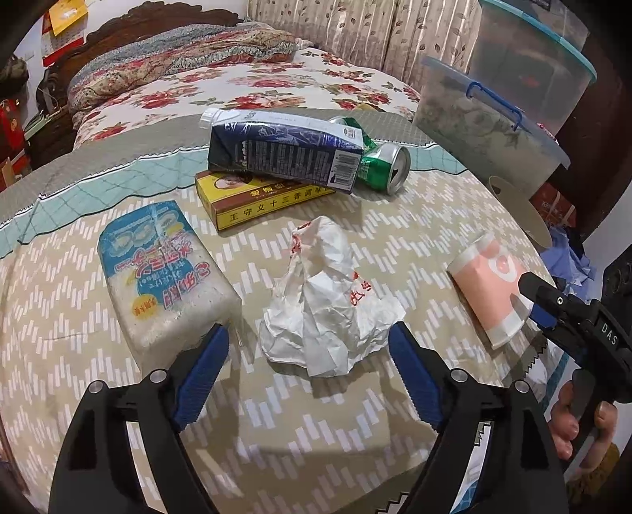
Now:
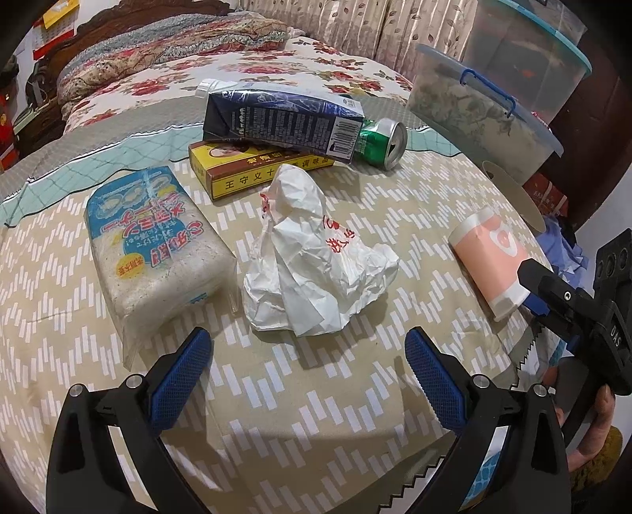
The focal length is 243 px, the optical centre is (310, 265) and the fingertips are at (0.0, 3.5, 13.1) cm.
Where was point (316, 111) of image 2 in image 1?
[316, 144]
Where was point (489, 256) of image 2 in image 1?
[487, 286]
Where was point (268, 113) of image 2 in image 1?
[269, 146]
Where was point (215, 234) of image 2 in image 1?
[221, 275]
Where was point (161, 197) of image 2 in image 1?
[169, 236]
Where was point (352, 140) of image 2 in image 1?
[353, 172]
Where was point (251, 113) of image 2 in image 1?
[253, 146]
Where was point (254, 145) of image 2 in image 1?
[257, 176]
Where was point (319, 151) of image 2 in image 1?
[320, 183]
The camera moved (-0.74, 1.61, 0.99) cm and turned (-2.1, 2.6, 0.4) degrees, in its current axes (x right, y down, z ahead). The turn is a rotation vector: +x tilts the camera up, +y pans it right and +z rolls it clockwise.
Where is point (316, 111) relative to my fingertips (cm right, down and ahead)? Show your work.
Match in image 1: (316, 144)
Lens distortion: too large to triangulate
Depth ≈ 14.4 cm
Right of the camera ≈ 0.5 cm
Down from the camera ≈ -10.7 cm
From the fingertips = (right, down, depth) - fingertips = (0.5, -10.7, 14.4) - (0.0, 3.5, 13.1) = (0.5, -14.2, 1.3) cm
Between the fingers? no
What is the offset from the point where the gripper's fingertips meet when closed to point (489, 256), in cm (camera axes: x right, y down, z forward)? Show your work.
Match in image 1: (487, 286)
Lens distortion: too large to triangulate
Depth ≈ 15.4 cm
Right of the camera ≈ 14.3 cm
Down from the camera ≈ -0.7 cm
From the fingertips = (right, down, depth) - fingertips = (14.3, -0.7, 15.4) - (0.0, 3.5, 13.1) = (14.3, -4.2, 2.3) cm
Between the fingers? no
